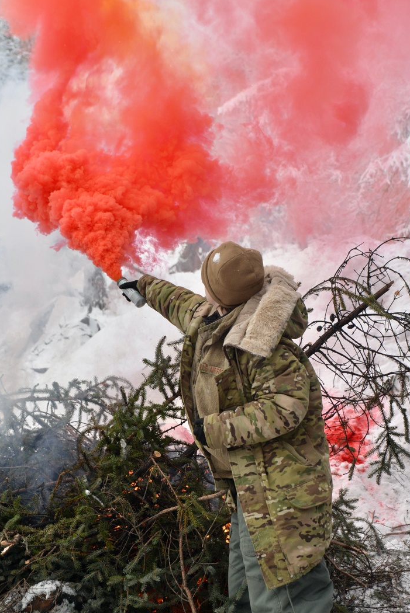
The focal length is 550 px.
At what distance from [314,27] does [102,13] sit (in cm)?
238

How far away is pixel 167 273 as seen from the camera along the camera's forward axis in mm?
10854

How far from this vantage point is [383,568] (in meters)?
4.12

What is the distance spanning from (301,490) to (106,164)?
11.4 feet

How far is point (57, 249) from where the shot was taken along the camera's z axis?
4959mm

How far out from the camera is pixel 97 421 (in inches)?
161

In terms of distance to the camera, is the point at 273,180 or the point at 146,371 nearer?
the point at 273,180

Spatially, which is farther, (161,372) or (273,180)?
(273,180)

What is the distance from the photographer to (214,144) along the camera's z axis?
6.51 m

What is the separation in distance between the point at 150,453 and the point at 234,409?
4.09 feet

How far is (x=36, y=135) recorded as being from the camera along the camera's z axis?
16.5ft

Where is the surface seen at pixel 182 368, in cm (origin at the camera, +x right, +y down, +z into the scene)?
(-12, 33, 287)

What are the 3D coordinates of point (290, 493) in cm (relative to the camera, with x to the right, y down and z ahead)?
(39, 85, 248)

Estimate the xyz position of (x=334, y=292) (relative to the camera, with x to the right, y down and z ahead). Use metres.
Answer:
(0.86, -0.09, 3.63)

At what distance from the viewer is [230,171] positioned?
5.78m

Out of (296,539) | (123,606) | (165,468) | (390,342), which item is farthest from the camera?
(390,342)

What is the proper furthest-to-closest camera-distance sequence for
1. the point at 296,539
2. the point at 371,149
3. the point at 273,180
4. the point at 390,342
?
1. the point at 371,149
2. the point at 390,342
3. the point at 273,180
4. the point at 296,539

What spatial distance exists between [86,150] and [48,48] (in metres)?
1.22

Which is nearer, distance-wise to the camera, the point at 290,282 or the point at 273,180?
the point at 290,282

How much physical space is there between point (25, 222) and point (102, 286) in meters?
1.90

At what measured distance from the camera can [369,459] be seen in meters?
6.14

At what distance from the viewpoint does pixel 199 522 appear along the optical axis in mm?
3323

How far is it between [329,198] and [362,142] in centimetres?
140
